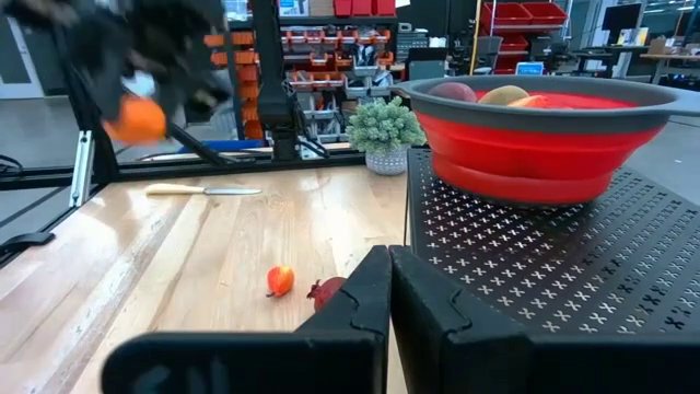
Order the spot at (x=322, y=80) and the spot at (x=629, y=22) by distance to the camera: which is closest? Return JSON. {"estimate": "spot at (x=322, y=80)"}
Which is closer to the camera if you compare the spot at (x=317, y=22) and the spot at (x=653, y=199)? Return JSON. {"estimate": "spot at (x=653, y=199)"}
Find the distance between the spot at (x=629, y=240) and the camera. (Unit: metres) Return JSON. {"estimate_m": 0.2}
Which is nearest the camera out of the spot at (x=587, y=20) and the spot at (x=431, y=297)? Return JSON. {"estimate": "spot at (x=431, y=297)"}
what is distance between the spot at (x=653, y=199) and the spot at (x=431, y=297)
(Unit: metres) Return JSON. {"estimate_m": 0.3}
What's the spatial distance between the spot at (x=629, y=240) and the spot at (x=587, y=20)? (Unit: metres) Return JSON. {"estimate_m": 5.8}
